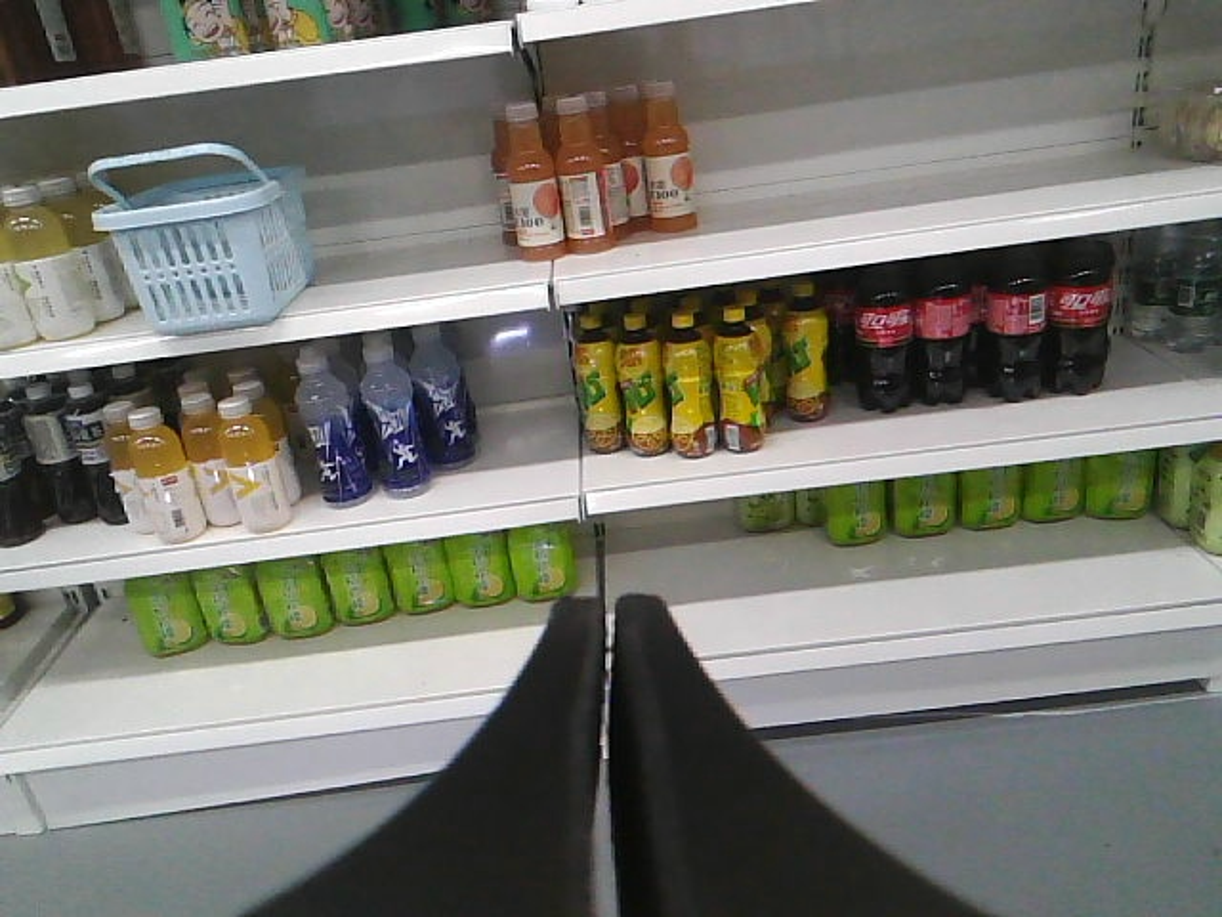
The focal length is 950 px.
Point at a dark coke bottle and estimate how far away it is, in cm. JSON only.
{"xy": [1075, 339], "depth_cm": 131.4}
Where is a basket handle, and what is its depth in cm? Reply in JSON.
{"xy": [96, 176], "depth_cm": 106.1}
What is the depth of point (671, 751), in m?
0.068
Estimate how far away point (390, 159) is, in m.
1.262
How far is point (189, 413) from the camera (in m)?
1.128
